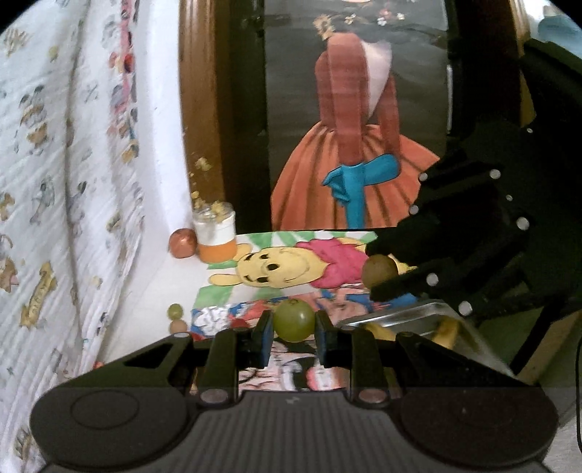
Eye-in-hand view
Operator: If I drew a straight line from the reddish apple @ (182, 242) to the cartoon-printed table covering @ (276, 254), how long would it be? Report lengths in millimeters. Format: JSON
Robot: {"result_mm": 197}
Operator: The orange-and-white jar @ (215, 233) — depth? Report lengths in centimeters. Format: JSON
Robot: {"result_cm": 49}
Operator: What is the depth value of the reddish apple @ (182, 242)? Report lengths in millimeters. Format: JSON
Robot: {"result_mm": 527}
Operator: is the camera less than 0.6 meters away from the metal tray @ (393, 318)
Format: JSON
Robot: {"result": true}
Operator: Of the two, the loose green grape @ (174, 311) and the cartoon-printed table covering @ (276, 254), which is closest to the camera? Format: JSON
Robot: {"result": "loose green grape"}
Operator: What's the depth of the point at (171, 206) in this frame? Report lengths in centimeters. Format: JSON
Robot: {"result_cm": 57}
